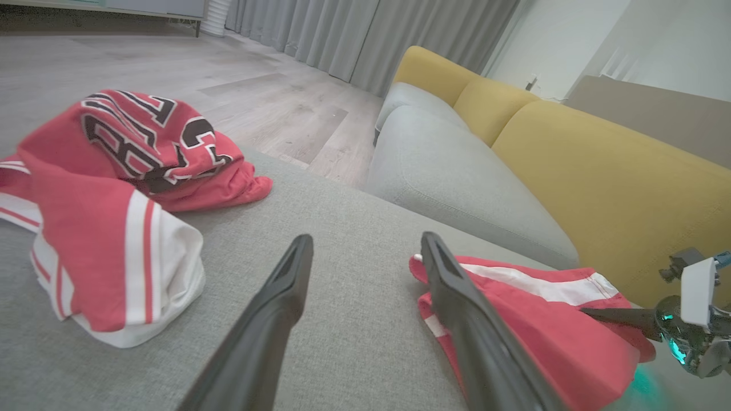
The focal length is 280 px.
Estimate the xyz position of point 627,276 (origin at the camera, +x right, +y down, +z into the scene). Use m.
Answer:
(0.640, 0.144, 0.657)

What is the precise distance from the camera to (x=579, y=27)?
67.76 inches

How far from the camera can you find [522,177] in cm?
119.6

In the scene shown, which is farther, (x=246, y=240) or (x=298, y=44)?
(x=298, y=44)

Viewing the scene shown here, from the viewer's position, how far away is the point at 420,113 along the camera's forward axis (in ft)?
4.526

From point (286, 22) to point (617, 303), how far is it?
3.918 m

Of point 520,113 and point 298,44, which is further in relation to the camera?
point 298,44

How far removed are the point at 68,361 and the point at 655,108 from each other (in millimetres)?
1703

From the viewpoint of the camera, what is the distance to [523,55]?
236.7 centimetres

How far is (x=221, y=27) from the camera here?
2.707 metres

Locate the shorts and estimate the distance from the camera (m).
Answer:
(559, 337), 0.262 m

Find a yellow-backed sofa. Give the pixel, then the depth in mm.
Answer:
(599, 172), 836 mm

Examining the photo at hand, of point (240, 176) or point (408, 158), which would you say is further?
point (408, 158)

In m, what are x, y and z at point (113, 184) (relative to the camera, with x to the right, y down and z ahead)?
(-0.151, -0.020, 0.161)

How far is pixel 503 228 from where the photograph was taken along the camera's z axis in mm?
664

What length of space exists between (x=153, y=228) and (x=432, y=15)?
12.460 feet

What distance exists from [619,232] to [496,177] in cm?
35.4

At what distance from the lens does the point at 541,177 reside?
107.7cm

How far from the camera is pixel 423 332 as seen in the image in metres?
0.247
